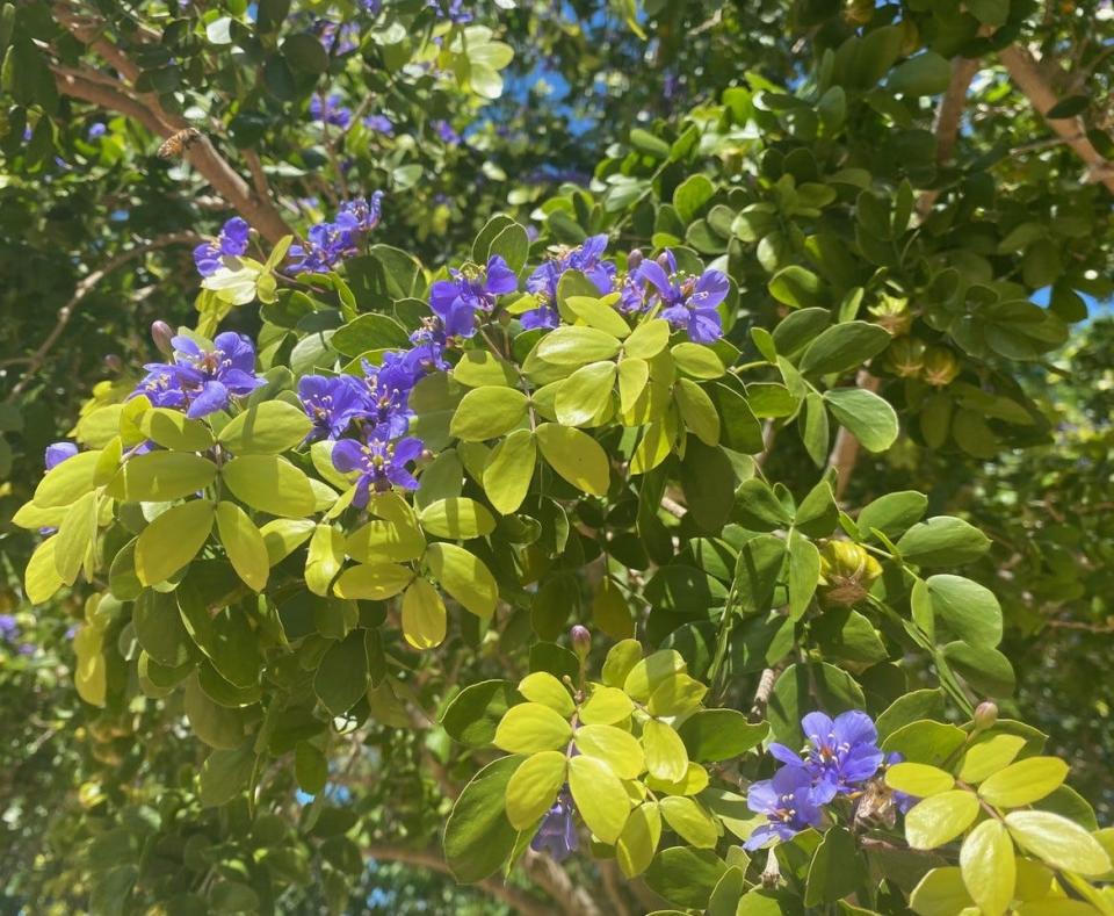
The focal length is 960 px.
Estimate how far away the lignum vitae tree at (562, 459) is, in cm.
30.7
